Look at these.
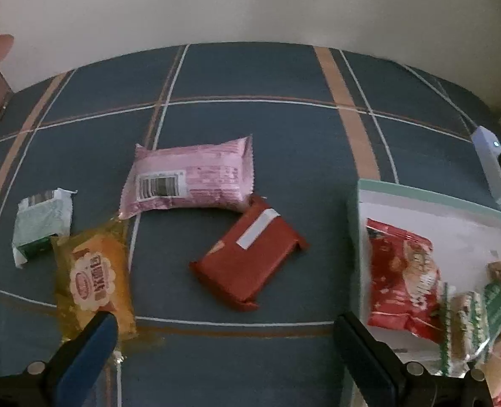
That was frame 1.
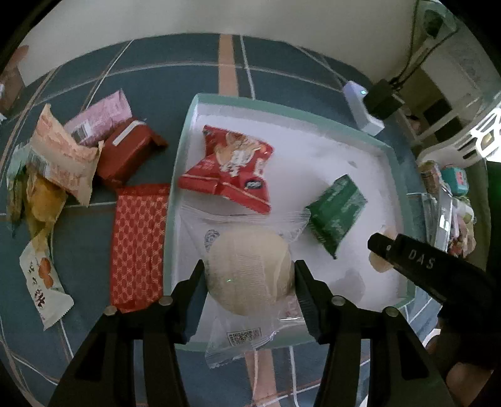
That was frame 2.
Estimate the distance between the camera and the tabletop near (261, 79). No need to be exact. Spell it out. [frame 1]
Thirty centimetres
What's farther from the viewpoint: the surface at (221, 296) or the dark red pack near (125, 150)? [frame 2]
The dark red pack near (125, 150)
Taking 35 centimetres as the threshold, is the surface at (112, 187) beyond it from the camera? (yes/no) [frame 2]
No
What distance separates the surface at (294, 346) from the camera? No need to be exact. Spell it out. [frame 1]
Sixteen centimetres
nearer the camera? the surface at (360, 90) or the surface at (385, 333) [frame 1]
The surface at (385, 333)
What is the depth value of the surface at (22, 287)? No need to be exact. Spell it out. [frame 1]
Sixteen centimetres
